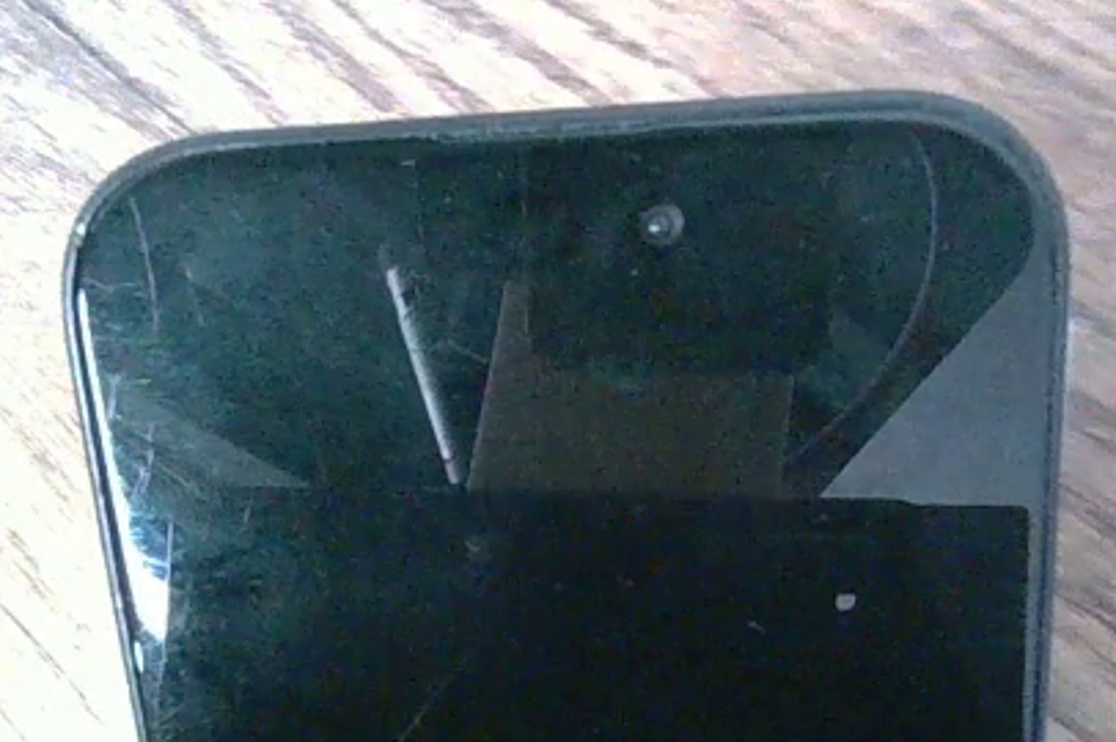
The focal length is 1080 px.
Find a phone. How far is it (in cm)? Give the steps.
Position in the image: (575, 474)
Endpoints: (122, 629), (1045, 629)
Size in the image = 1045 - 122 = 923 px
Real size: about 7.2 cm
Depth = focal length * real size / size in the image = 1080 * 7.2 / 923 = 8.4 cm
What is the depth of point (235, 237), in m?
0.079
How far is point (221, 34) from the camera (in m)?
0.171
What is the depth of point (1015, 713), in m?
0.083
